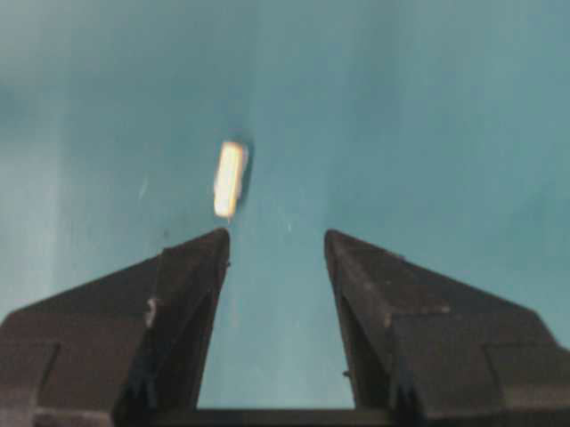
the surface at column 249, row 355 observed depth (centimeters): 24
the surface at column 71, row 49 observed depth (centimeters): 23
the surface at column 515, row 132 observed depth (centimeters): 23
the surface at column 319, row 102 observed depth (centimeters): 23
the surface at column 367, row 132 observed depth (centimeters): 23
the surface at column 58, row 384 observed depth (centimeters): 8
